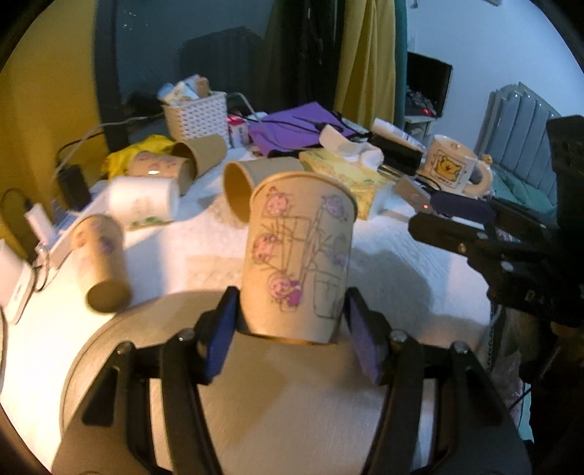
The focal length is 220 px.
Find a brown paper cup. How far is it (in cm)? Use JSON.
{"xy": [303, 216], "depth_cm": 10.8}
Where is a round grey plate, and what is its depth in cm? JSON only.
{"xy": [284, 409], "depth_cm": 12.4}
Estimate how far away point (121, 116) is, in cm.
29.3
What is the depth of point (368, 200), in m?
0.25
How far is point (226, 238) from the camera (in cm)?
24.3
